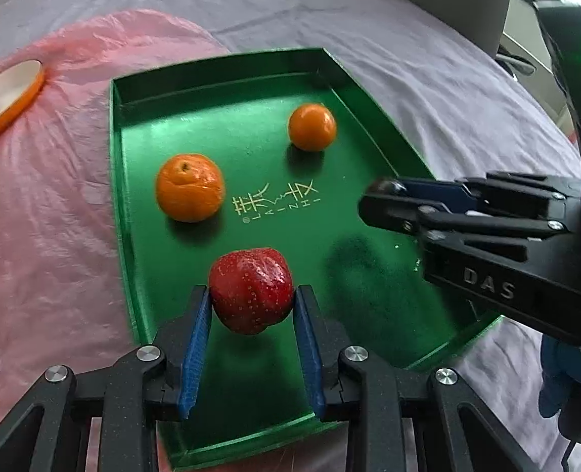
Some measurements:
<question>Assess if the red strawberry at (x=251, y=297) is at a larger distance from the camera than the green tray at (x=218, y=95).</question>
<answer>no</answer>
<question>what is distance of the pink sheet at (x=46, y=226) to the camera
Use mm. A rough figure will do. Number only.</question>
<answer>177</answer>
<question>Next, the distance between the spot at (x=267, y=259) and the red strawberry at (x=251, y=297). Use mm. A rough figure will do. Number only.</question>
<answer>17</answer>
<question>Please report the distance between the lens and the spot at (x=274, y=145). Use mm. A rough figure will do. Number only.</question>
<answer>246</answer>
<question>Of the spot at (x=184, y=254) and the spot at (x=267, y=259), is the latter farther from the camera?</question>
<answer>no</answer>
<question>What distance is the spot at (x=278, y=278) from the camera at, in mm? A rough figure will do. Number only.</question>
<answer>117</answer>
